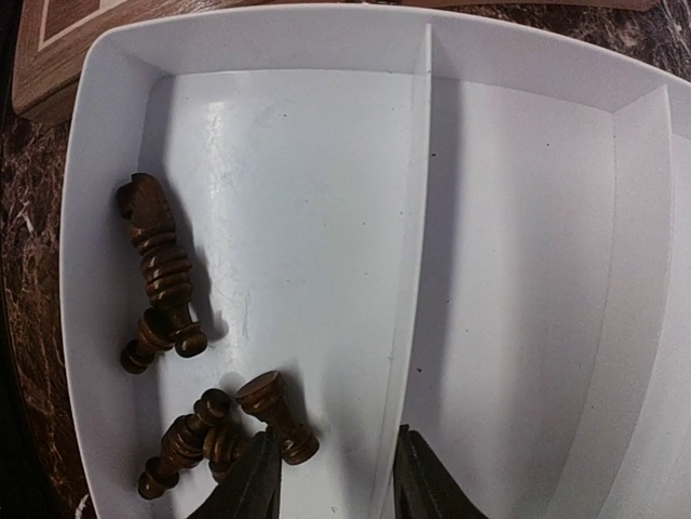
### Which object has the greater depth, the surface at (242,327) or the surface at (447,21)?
The surface at (242,327) is further.

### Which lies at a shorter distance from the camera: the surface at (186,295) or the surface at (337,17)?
Should be the surface at (337,17).

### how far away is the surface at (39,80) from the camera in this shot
It's 0.100 m away.

